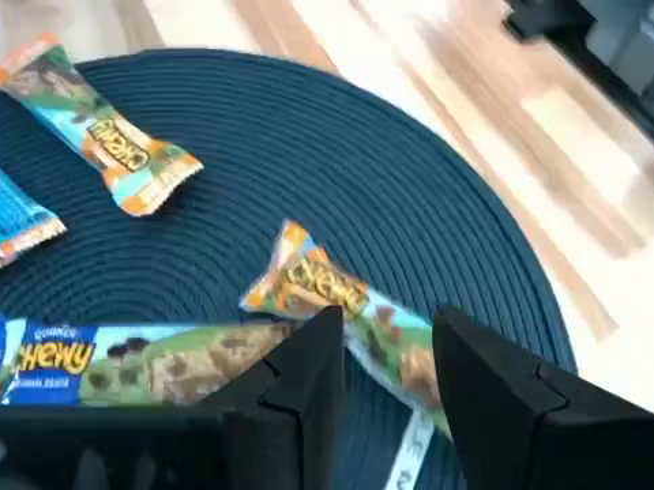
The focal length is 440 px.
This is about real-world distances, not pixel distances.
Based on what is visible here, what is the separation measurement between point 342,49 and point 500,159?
12.6 cm

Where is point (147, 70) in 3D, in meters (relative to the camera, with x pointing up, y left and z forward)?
(0.106, 0.108, 0.273)

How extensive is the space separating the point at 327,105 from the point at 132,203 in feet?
0.398

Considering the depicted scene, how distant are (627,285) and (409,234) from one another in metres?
0.110

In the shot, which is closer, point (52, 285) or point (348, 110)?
point (52, 285)

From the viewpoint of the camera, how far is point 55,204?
22.5 cm

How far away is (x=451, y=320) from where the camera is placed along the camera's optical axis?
0.093 meters

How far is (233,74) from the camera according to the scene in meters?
0.272

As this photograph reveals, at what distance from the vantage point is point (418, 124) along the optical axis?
255 mm

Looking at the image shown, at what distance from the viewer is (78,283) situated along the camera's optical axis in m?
0.205

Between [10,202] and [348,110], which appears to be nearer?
[10,202]

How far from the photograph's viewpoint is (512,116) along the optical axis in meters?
0.261

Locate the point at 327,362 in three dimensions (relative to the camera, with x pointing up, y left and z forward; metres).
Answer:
(-0.021, 0.000, 0.078)

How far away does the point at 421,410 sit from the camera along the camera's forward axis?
171mm

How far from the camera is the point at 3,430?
36mm

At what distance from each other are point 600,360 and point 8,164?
30.5cm

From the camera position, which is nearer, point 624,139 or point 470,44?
point 624,139

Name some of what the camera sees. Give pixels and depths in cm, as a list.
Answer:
- blue bar (90, 361): 17.0 cm
- orange-ended bar (319, 289): 18.6 cm
